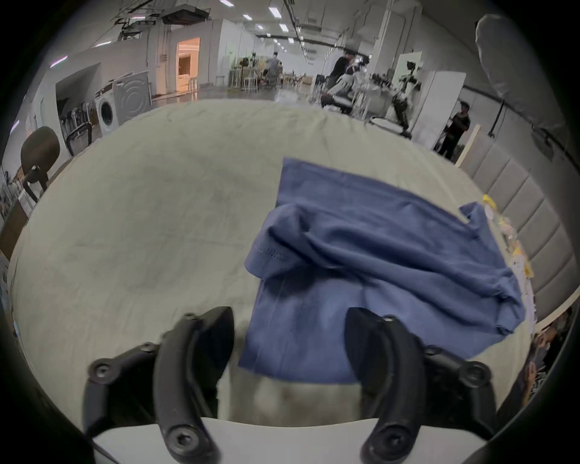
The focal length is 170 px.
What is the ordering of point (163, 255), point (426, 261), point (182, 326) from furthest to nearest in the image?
point (426, 261)
point (163, 255)
point (182, 326)

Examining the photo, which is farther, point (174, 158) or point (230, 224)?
point (174, 158)

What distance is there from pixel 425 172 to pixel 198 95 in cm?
539.7

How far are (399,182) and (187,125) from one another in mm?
511

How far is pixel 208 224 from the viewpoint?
15.5 centimetres

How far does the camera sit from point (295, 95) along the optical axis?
390.5 centimetres

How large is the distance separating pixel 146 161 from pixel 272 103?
60.0 centimetres

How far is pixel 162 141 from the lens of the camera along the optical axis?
0.268 metres

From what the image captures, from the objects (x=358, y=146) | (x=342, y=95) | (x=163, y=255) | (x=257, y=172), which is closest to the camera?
(x=163, y=255)

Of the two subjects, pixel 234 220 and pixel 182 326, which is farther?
pixel 234 220

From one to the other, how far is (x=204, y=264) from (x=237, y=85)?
6.139 meters

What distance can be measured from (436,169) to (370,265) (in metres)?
0.648

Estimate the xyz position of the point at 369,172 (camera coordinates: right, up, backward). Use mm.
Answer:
(144, 110, -280)

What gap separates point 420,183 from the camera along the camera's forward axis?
322 mm

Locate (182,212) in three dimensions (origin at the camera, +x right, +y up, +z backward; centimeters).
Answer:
(-11.4, 2.1, -15.9)

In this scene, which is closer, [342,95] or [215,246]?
[215,246]

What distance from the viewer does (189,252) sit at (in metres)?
0.133

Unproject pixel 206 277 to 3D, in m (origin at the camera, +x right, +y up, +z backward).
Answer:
(-0.066, -0.036, -0.123)

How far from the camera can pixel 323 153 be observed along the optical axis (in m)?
0.293

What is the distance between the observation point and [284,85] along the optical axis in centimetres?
449.5

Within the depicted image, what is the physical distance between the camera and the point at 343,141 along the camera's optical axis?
36.8cm

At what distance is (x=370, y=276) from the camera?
0.151 metres

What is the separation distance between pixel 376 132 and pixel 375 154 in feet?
1.002
